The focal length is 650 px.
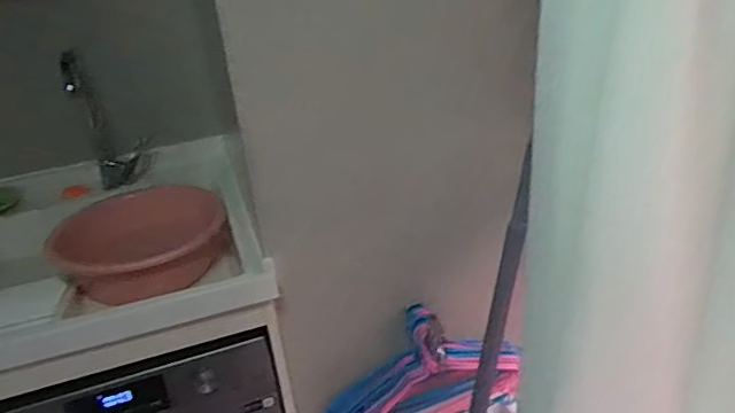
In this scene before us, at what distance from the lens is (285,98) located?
3.461 feet

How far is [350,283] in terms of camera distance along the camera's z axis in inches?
49.53

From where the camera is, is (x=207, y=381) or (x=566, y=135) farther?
(x=207, y=381)

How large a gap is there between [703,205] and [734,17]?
0.189 meters

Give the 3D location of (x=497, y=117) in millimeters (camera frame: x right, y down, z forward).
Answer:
(244, -166, 1217)

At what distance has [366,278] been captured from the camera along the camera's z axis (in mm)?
1266

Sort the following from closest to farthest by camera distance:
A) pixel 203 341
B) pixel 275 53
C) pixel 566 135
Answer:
pixel 566 135 → pixel 275 53 → pixel 203 341

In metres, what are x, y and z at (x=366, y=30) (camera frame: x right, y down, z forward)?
(-0.001, -0.287, 1.061)

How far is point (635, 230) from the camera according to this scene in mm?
669

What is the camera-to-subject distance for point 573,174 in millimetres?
662

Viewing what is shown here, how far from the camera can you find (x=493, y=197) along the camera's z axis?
4.249ft

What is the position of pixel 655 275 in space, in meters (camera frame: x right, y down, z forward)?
(0.308, 0.074, 0.696)

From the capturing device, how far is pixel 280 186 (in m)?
1.136

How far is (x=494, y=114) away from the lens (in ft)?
3.977

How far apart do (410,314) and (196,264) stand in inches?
17.41

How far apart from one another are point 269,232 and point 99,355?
0.367 meters

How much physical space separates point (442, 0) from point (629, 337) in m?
0.602

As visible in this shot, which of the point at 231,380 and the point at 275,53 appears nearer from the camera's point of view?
the point at 275,53

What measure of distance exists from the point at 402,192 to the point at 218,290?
0.379 metres

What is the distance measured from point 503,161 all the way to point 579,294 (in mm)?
596

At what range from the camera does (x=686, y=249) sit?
0.684m

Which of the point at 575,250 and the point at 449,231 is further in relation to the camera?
the point at 449,231

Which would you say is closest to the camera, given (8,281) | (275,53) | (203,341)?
(275,53)
